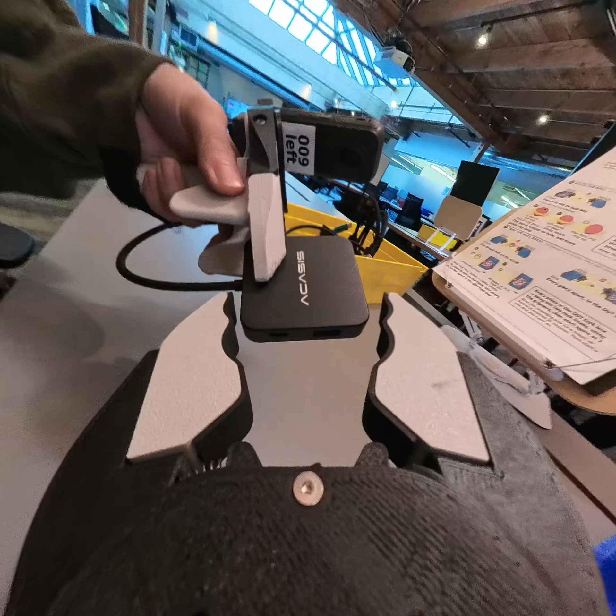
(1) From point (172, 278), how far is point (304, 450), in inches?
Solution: 10.1 in or so.
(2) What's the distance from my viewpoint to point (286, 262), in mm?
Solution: Approximately 136 mm.
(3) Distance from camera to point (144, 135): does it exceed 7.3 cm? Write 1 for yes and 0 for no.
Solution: 1
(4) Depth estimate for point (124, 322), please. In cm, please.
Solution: The camera is 24.3 cm from point (124, 322).
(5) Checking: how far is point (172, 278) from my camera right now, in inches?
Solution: Estimated at 12.9 in.
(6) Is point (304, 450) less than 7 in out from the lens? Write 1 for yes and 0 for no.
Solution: 0
